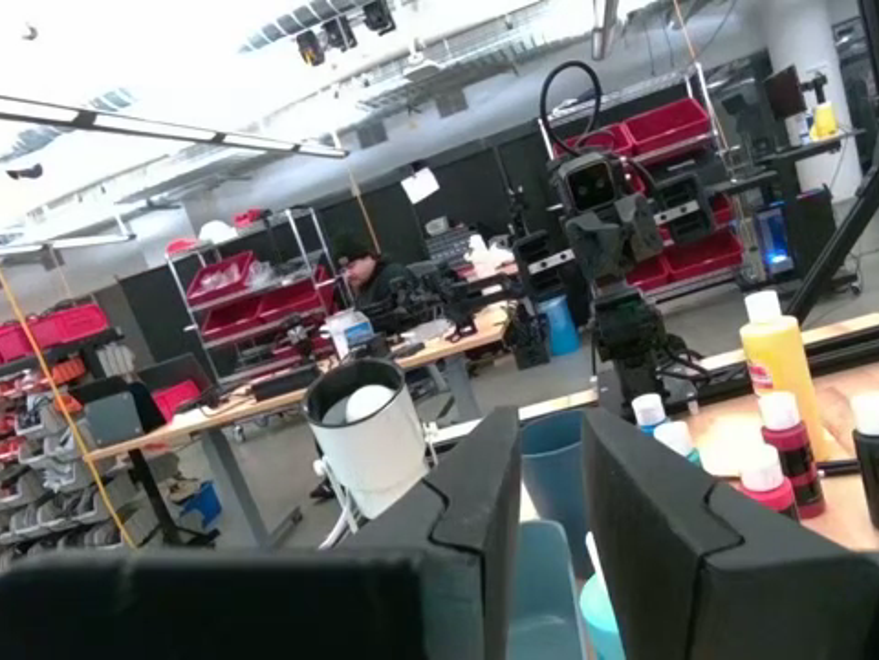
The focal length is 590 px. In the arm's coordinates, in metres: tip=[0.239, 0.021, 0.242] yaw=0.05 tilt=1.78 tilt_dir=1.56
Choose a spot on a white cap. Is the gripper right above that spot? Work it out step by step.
White cap: pixel (777, 402)
Spot straight below the gripper: below the picture
Gap right in the picture ≈ 0.171 m
Gap up in the picture ≈ 0.342 m
Picture right, in the arm's axes = (cos(yaw), sin(yaw)) = (cos(0.05), sin(0.05)) = (0.999, 0.050)
Picture up, in the arm's axes = (-sin(yaw), cos(yaw)) = (-0.050, 0.999)
Move = gap right × picture right + gap up × picture up = 0.171 × (0.999, 0.050) + 0.342 × (-0.050, 0.999) = (0.154, 0.350) m
New position = tip + move = (0.239, 0.021) + (0.154, 0.350) = (0.393, 0.371) m
Distance to move = √(0.154² + 0.350²) = 0.382 m
Lined up (within 0.02 m)? 0.382 ≥ 0.02, so no
